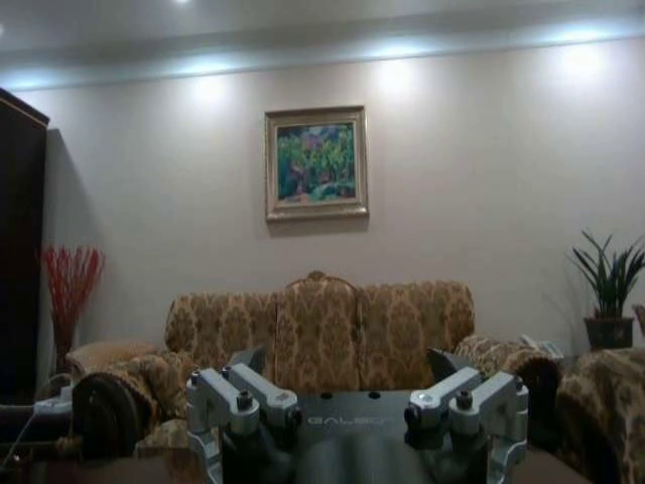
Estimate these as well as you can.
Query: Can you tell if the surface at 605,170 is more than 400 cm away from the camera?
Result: nope
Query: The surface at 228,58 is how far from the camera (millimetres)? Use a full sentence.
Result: The range from the camera to the surface at 228,58 is 2728 mm.
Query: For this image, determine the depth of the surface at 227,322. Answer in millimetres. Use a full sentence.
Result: The surface at 227,322 sits 2193 mm from the camera.
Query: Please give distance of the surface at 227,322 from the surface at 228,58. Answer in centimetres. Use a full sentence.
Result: Between the surface at 227,322 and the surface at 228,58, the distance is 165.4 cm.
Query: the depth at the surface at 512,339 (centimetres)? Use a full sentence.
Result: The surface at 512,339 lies at roughly 238.6 cm from the camera.
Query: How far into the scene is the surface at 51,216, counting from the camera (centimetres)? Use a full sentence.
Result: In this image, the depth of the surface at 51,216 is roughly 266.3 cm.
